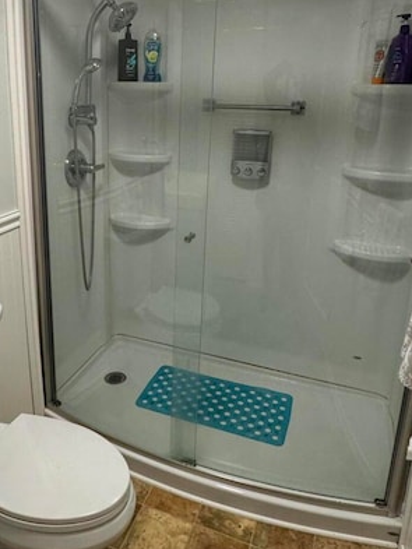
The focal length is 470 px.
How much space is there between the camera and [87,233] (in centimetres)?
222

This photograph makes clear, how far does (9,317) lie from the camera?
1.77 meters

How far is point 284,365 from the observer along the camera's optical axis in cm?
249

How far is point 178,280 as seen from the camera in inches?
88.8

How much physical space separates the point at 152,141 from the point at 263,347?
1.17 meters

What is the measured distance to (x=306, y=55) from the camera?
80.9 inches

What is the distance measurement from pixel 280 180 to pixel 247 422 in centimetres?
111

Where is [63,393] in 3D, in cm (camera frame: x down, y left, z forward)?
(53, 67, 219)

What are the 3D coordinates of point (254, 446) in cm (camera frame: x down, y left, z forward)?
(67, -18, 203)

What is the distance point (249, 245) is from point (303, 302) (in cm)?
38

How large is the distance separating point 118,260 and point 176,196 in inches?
19.4

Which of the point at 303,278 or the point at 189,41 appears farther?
the point at 303,278

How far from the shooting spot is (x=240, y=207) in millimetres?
2355

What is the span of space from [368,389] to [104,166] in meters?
1.62

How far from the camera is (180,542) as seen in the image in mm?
1725

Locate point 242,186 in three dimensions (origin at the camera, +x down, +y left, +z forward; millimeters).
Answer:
(-456, -168, 2321)

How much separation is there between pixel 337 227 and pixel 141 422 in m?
1.25

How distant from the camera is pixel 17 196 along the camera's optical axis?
5.56ft

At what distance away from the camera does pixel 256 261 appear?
2419 millimetres

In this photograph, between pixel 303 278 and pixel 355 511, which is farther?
pixel 303 278

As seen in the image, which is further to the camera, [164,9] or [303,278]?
[303,278]
